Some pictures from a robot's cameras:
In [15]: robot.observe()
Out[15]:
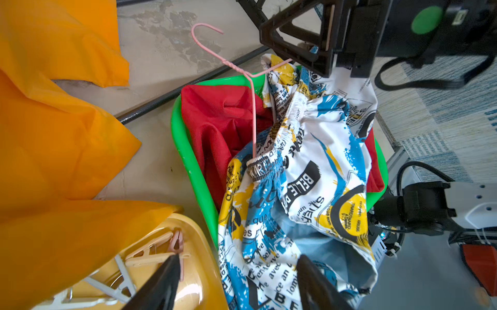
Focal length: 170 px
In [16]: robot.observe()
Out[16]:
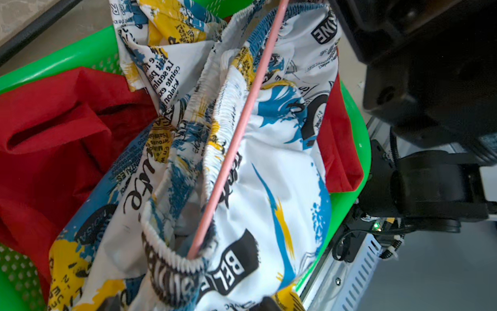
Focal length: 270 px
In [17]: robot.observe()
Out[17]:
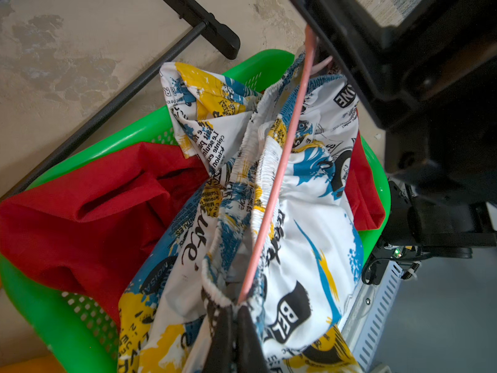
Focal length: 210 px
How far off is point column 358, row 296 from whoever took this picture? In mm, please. 348 mm
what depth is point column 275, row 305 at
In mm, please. 119 mm
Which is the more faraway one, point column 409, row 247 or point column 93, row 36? Point column 409, row 247
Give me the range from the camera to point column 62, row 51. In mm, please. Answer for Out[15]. 209 mm
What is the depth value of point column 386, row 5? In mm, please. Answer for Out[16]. 106 mm
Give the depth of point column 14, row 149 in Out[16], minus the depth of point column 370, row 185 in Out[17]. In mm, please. -121 mm
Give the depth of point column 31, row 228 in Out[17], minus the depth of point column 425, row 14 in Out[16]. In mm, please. 31 mm
